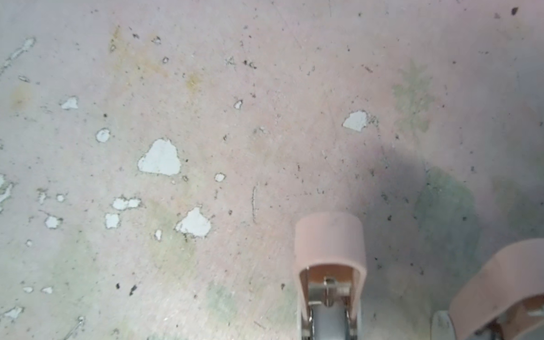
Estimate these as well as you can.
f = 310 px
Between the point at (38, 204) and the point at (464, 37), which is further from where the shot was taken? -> The point at (38, 204)
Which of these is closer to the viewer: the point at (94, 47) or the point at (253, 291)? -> The point at (253, 291)
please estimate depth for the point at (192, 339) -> 15.6 cm
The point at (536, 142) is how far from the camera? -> 13.9 cm
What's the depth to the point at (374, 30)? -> 16.1 cm
